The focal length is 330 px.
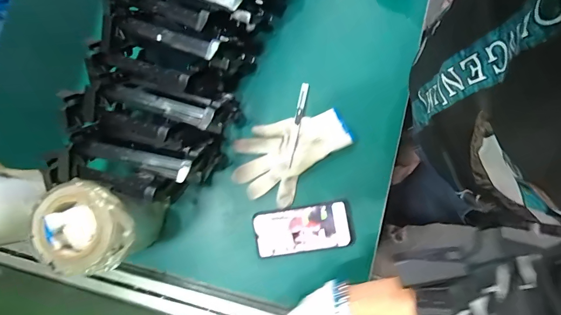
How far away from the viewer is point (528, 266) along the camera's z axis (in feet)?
1.014

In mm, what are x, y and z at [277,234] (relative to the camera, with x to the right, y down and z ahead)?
(-5, 130, 560)

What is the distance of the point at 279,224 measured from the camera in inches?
22.09

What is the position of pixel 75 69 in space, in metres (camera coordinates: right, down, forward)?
(-0.651, -0.281, 1.053)

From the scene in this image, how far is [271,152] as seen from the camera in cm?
57.5

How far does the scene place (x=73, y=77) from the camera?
3.374ft

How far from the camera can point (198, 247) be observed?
0.600 meters

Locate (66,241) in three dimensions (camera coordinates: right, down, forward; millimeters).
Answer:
(-297, 117, 459)

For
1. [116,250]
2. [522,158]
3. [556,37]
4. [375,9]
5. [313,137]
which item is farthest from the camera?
[375,9]

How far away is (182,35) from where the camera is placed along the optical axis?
1.551ft

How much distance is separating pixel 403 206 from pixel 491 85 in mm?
742

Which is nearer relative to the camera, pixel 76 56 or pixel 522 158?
pixel 522 158

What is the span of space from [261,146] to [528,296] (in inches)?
15.96

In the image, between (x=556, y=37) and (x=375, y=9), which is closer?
(x=556, y=37)

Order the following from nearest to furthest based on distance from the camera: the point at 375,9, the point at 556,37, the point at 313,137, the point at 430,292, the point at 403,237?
1. the point at 556,37
2. the point at 430,292
3. the point at 313,137
4. the point at 375,9
5. the point at 403,237

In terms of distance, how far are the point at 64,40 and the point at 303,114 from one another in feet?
2.764

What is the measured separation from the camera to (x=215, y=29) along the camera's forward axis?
488 millimetres

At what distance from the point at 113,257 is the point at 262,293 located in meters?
0.251

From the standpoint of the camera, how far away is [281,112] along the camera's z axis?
1.997 feet

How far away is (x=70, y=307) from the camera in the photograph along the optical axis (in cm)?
58.3

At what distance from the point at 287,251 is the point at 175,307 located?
0.204 metres

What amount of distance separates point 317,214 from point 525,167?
351 mm
